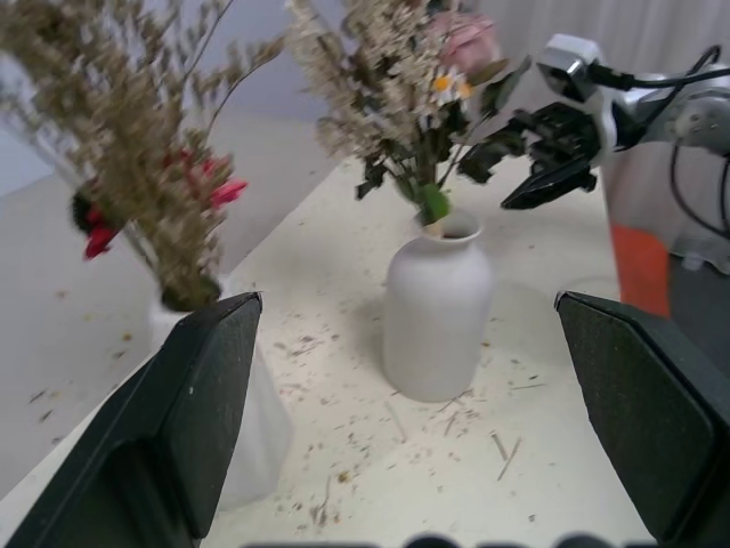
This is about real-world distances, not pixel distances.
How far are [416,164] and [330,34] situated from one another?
8.6 cm

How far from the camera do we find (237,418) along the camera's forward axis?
8.8 cm

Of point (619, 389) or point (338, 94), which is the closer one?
point (619, 389)

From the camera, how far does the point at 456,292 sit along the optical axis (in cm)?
28.3

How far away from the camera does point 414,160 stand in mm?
269

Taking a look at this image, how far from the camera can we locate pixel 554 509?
275 mm

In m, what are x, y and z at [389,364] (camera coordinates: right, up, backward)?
(0.019, -0.067, -0.343)

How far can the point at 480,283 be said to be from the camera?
0.944 ft

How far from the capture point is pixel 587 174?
370mm

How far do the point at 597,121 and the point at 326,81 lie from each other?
226mm

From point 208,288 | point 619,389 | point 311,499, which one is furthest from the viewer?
point 311,499

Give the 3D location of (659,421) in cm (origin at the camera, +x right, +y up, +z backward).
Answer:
(4.6, -2.3, -6.9)

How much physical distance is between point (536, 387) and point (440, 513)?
0.426 ft

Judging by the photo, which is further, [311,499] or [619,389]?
[311,499]

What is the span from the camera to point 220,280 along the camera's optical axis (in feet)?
0.75

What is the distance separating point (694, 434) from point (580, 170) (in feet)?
1.13

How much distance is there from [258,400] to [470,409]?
164mm

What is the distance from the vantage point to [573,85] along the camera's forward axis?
334 millimetres

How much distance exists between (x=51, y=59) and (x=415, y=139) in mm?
173

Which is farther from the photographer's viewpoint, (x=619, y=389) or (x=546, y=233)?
(x=546, y=233)

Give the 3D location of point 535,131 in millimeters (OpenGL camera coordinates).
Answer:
(141, 119, -371)

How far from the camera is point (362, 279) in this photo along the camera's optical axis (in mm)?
462

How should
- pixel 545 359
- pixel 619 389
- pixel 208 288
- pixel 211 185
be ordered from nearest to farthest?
pixel 619 389, pixel 211 185, pixel 208 288, pixel 545 359
